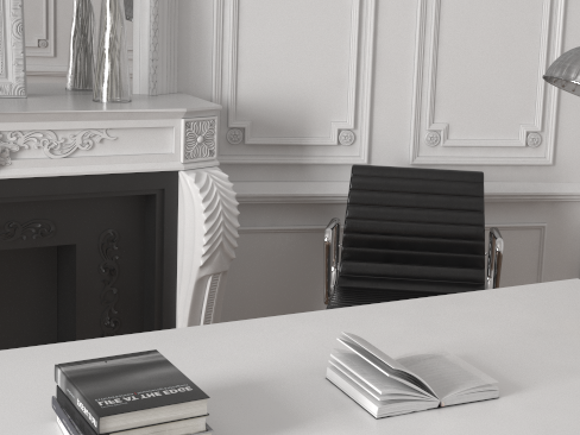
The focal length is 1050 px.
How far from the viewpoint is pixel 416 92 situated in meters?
3.93

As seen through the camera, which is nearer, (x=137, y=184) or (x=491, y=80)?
(x=137, y=184)

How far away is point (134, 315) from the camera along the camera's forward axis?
3.59 metres

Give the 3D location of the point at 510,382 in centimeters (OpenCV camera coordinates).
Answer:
(46, 34, 219)

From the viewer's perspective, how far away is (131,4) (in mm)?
3618

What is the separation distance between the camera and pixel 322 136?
393 cm

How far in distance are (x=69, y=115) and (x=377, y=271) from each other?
3.96ft

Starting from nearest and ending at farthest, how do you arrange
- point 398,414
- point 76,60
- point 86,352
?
point 398,414
point 86,352
point 76,60

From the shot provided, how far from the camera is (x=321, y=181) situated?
13.0 feet

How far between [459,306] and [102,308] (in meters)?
1.34

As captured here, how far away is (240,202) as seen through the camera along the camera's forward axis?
3.89 meters

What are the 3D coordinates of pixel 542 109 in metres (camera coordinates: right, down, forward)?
(0.99, -0.42, 4.03)

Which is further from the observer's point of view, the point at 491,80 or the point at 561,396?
the point at 491,80

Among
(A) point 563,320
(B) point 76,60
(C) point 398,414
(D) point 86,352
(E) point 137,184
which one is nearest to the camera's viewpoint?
(C) point 398,414

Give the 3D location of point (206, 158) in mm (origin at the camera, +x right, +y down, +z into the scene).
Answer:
(-271, -194, 3461)

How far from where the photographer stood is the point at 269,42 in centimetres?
382

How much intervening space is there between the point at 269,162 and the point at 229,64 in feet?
1.27

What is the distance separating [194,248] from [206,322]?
0.28 meters

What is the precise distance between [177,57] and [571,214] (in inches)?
66.0

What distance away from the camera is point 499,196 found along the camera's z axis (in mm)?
4062

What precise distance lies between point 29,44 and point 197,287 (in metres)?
0.97

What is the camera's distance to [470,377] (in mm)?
2119

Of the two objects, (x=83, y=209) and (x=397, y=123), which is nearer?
(x=83, y=209)
